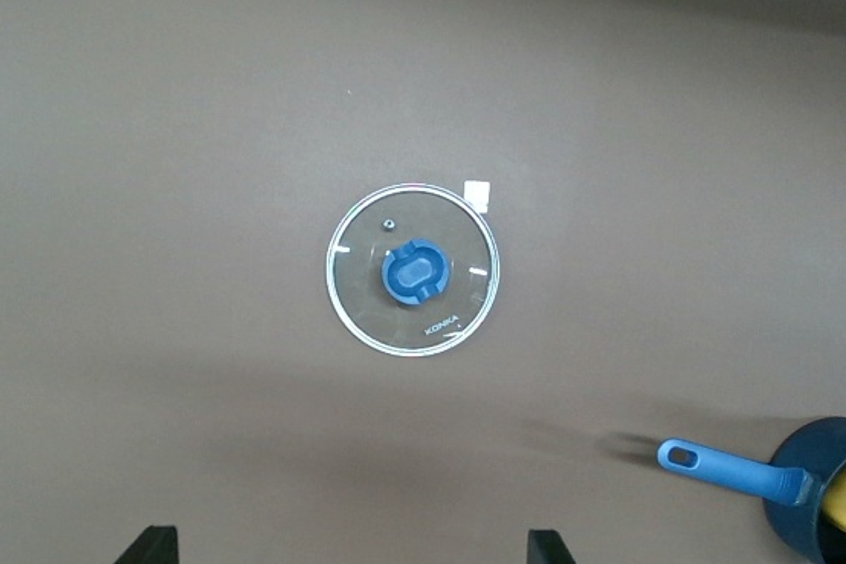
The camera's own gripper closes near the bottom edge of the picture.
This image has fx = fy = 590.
what's the side-to-side gap from the fingers to the lid
Reply in plain English.
3.0cm right, approximately.
Gripper-frame vertical error to the lid? Reply in plain English.
7.0cm up.
How far away from the viewer does the lid sit? Reply in plain English.
The camera is 54.0cm from the lid.
